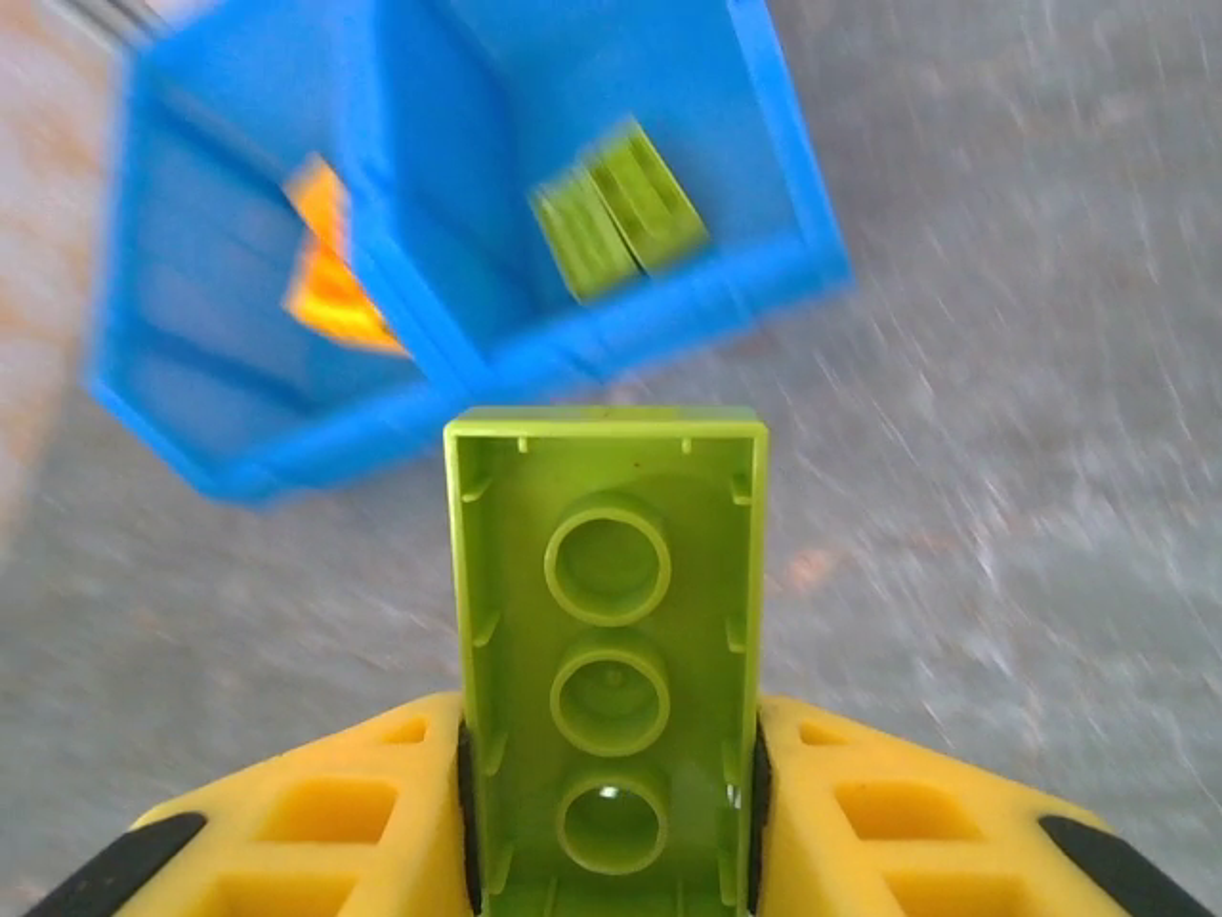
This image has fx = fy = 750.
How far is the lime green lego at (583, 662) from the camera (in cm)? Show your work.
True span: about 3.1 cm
Opposite edges: (464, 662), (757, 662)
Span in pixels = 757 - 464 = 293 px
Depth = focal length * true span / span in pixels = 750 * 3.1 / 293 = 7.9 cm
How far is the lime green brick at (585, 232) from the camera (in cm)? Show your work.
True span: about 3.2 cm
Opposite edges: (552, 249), (612, 219)
Span in pixels = sqrt((612 - 552)^2 + (249 - 219)^2) = 67 px
Depth = focal length * true span / span in pixels = 750 * 3.2 / 67 = 35.8 cm
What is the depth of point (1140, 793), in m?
0.223
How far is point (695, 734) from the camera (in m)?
0.085
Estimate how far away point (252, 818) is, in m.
0.063
